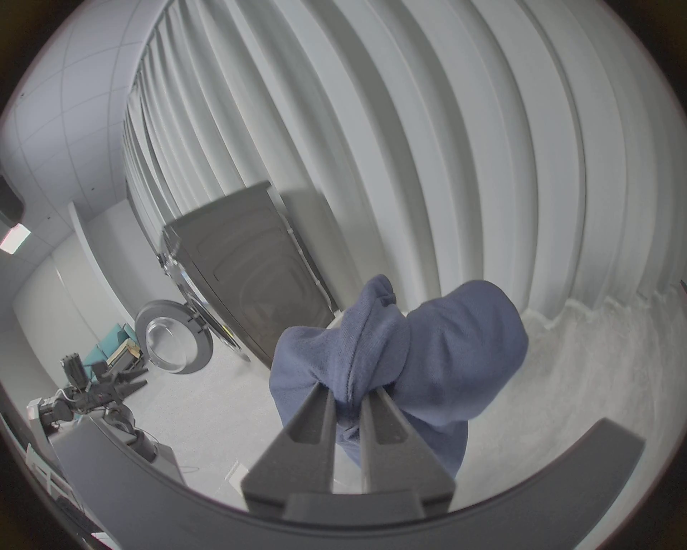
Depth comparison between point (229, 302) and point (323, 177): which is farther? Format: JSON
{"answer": "point (323, 177)"}
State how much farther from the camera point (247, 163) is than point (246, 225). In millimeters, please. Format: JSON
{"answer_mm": 183}
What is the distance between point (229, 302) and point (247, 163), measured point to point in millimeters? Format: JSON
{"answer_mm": 669}
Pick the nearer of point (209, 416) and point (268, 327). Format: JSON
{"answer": "point (268, 327)"}
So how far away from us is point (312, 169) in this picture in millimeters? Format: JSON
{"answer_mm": 622}
